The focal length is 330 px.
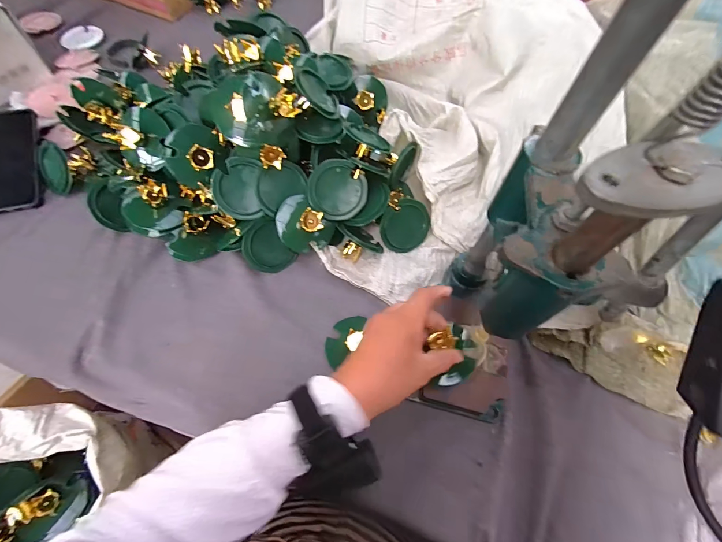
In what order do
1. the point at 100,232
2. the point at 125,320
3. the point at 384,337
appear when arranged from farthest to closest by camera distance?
the point at 100,232 → the point at 125,320 → the point at 384,337

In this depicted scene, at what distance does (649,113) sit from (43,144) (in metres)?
0.881

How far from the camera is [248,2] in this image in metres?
0.766

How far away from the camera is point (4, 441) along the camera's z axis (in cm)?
43.4

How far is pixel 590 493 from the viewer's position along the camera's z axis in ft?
1.145

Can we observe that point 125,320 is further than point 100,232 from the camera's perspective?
No

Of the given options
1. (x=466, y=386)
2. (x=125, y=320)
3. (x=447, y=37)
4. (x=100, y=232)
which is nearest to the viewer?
(x=466, y=386)

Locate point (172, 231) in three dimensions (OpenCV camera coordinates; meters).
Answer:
(-0.247, -0.052, 0.430)

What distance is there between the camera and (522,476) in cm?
34.6

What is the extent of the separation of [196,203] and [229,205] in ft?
0.226

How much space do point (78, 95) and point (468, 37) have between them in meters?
0.655

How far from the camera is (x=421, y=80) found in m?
0.627

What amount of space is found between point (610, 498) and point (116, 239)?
0.679m

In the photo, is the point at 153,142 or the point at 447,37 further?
the point at 447,37

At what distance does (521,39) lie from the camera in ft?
1.670

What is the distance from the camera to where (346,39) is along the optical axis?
0.612 metres

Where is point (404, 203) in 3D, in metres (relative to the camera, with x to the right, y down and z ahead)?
(0.061, -0.096, 0.462)

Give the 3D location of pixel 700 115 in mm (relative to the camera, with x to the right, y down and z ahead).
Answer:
(113, -52, 109)

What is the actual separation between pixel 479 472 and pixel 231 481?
0.259 m

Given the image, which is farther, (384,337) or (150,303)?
(150,303)

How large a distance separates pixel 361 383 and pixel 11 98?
769mm

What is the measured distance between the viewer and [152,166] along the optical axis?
0.453 m

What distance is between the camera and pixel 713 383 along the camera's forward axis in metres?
0.146
